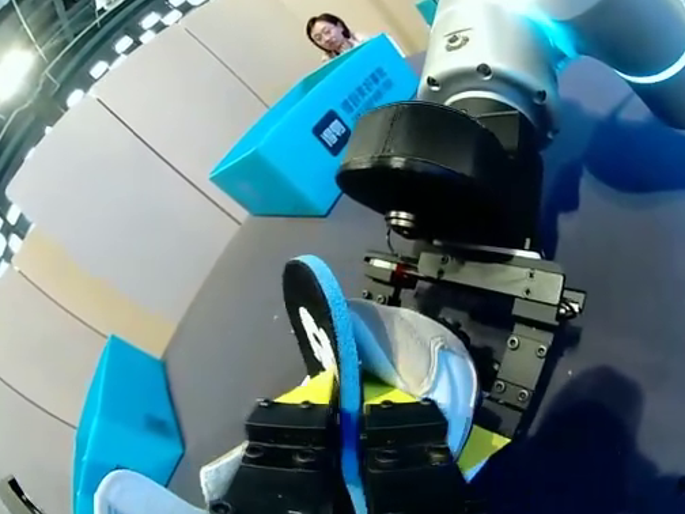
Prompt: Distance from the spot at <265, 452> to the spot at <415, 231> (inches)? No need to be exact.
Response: Roughly 4 in.

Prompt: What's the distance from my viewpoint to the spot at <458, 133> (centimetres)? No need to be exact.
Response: Roughly 8 cm.

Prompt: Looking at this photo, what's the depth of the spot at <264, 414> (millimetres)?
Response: Roughly 80 mm.

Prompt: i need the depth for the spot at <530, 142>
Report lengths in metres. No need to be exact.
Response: Roughly 0.11 m.

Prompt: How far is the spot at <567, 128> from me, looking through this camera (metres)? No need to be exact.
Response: Roughly 0.21 m.

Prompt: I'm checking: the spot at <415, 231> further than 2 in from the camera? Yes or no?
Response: Yes.

